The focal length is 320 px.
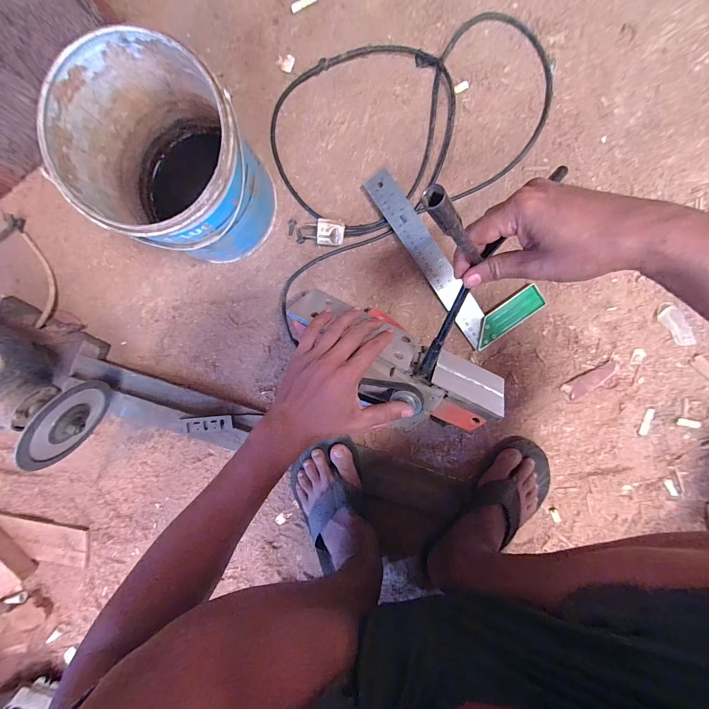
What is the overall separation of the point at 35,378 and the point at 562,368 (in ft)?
2.438

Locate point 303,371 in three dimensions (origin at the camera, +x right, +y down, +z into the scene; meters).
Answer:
(-0.053, 0.018, 0.333)

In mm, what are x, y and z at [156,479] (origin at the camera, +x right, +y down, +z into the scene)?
(-335, 212, 545)

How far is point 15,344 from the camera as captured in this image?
398 millimetres

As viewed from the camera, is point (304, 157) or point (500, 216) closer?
point (500, 216)

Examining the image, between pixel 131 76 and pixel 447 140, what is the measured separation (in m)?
0.402

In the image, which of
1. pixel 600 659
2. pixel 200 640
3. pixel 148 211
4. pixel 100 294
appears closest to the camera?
pixel 200 640

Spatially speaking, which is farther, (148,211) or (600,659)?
(148,211)

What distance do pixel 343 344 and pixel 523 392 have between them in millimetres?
336

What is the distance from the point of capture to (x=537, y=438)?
0.522 meters

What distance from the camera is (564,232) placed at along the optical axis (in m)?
0.222

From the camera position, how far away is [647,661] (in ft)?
0.682

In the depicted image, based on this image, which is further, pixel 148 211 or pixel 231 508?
pixel 148 211

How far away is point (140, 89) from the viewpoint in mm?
366

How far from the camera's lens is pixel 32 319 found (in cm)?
49.1

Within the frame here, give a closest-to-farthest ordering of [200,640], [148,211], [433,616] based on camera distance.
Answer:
[200,640]
[433,616]
[148,211]

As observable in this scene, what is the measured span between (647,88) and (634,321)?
13.51 inches

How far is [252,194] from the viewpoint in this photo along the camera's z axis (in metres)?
0.389

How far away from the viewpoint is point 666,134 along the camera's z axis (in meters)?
0.481

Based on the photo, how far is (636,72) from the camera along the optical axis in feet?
1.550

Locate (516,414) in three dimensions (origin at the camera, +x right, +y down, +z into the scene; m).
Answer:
(0.261, 0.096, 0.520)

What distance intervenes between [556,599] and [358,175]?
0.550 m

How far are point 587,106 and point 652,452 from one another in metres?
0.550
